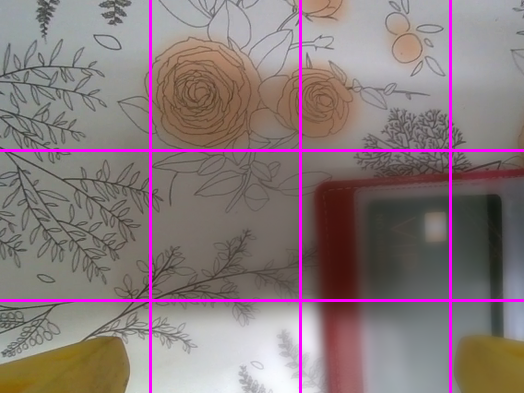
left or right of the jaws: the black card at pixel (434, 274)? Right.
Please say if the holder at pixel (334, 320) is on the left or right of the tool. Right.
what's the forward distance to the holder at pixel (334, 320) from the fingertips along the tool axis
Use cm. 3.5 cm.
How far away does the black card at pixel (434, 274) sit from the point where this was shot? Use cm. 13.7 cm.
